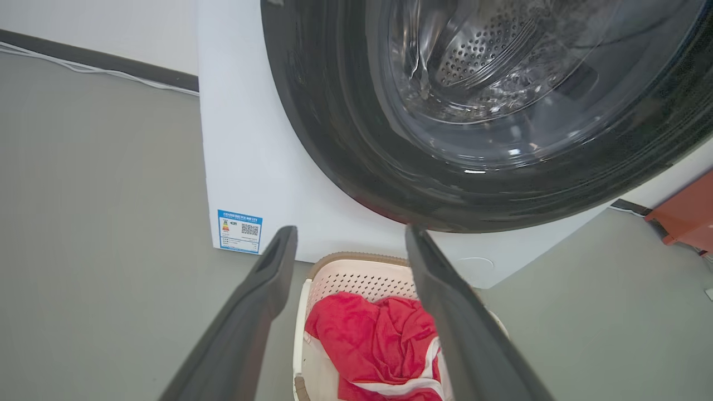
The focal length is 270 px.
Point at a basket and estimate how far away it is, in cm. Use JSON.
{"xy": [367, 274], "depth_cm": 48.3}
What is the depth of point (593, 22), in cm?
29.7
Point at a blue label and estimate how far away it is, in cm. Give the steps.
Location: (238, 226)
Edges: (218, 229), (260, 234)
Size in pixels = √((260 − 218)² + (234 − 229)²) = 42 px
Actual size ≈ 7.2 cm
Depth = focal length × actual size ÷ size in pixels = 270 × 7.2 ÷ 42 = 46.3 cm
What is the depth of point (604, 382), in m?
0.649
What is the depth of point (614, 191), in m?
0.368
